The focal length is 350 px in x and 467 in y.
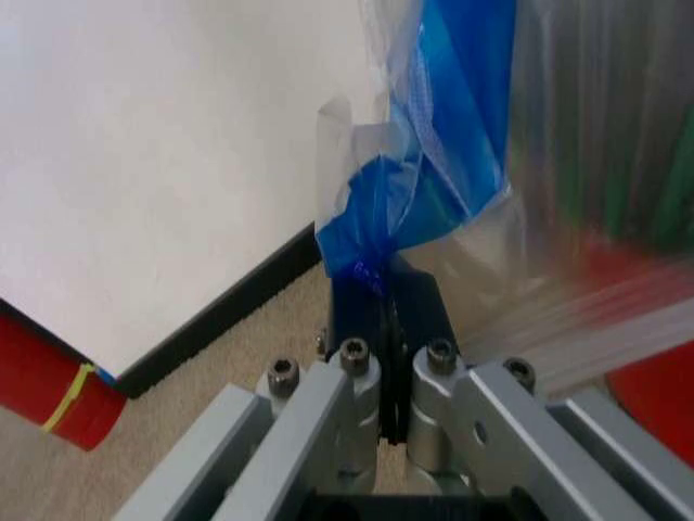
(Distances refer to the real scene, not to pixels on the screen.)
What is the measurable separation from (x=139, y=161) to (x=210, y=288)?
0.172 m

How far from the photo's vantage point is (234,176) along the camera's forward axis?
0.455 metres

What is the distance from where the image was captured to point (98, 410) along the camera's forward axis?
0.635 m

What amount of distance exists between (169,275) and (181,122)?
0.623 ft

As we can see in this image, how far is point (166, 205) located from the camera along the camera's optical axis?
0.468 meters

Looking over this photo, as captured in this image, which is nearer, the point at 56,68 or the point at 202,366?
the point at 56,68

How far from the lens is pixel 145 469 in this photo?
53.1 cm

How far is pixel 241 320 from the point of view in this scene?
1.871 ft

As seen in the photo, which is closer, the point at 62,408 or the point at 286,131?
the point at 286,131

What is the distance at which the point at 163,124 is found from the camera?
0.415 m

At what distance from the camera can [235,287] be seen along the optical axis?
1.779ft

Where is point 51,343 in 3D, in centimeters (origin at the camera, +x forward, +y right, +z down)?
(58.3, -49.1, 10.0)

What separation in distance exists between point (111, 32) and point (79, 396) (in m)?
0.490

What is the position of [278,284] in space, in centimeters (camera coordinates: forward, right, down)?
(54.0, -10.2, 2.5)

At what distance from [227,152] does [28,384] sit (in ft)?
1.560

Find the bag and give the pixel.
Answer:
(455, 121)

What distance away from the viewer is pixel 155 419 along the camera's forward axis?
1.921 ft

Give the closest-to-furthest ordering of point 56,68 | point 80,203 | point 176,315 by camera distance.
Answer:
point 56,68
point 80,203
point 176,315
